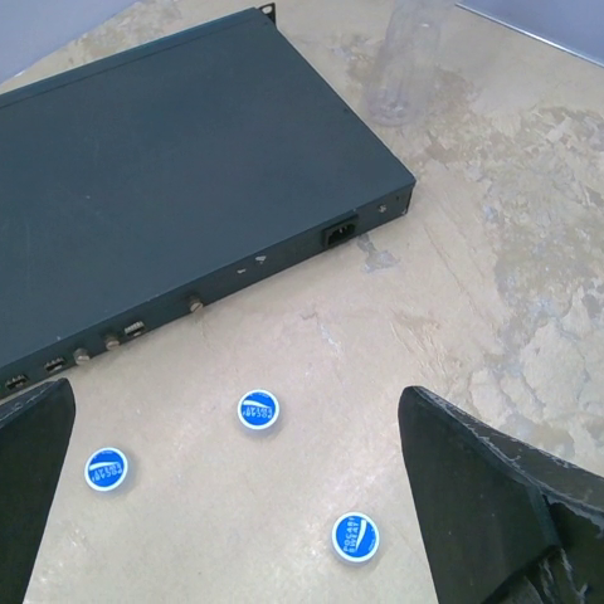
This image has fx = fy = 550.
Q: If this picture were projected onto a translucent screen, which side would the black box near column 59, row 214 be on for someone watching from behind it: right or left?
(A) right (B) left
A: A
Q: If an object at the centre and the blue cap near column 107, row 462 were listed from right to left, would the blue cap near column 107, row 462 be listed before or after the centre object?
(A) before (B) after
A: B
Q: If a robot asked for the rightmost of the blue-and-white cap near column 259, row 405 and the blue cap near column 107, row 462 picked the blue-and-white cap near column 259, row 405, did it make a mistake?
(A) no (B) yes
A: A
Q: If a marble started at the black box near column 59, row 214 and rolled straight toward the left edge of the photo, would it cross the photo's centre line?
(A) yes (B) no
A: B
